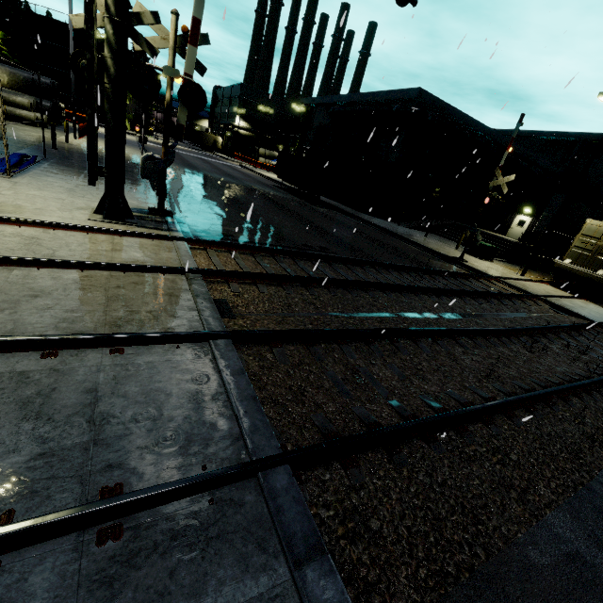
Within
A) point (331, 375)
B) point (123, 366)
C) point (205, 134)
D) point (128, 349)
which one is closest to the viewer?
point (123, 366)

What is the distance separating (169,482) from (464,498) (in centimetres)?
302

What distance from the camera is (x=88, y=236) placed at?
652cm

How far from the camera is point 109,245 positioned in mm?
6414

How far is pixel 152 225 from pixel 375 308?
6.53 meters

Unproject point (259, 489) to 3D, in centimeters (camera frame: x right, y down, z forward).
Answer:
(-36, 162, 260)

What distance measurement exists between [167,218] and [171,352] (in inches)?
271

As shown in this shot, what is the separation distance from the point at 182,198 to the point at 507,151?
645 inches

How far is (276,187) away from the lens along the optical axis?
33281 millimetres

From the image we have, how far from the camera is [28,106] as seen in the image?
23.0 m

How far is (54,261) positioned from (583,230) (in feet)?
80.7

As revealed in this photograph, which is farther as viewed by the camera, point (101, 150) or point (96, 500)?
point (101, 150)

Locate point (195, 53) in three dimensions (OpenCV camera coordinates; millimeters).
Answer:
(-2887, -6761, 8211)

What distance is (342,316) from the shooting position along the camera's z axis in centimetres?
692

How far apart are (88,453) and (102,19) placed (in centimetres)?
862

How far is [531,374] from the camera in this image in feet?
21.6

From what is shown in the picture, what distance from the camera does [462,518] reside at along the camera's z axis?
3.06 meters

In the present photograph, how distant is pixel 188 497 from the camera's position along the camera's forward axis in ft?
7.86

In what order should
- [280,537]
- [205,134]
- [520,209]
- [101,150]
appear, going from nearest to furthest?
[280,537], [101,150], [520,209], [205,134]

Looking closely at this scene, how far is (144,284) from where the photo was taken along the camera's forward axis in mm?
5309

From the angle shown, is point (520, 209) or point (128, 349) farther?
point (520, 209)

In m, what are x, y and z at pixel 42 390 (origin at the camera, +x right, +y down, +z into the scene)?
(-2.49, 0.86, 2.90)

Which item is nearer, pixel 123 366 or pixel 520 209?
pixel 123 366
